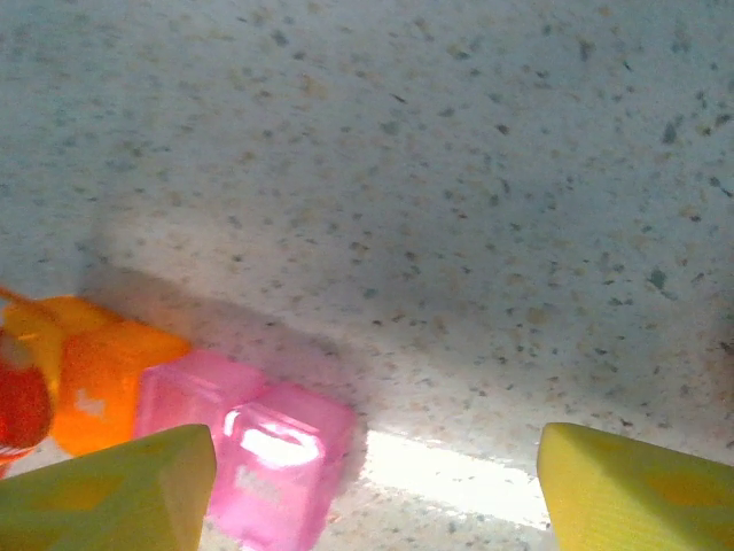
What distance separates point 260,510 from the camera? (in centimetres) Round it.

12cm.

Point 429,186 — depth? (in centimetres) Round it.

11cm.

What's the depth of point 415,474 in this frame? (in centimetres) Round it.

12cm.

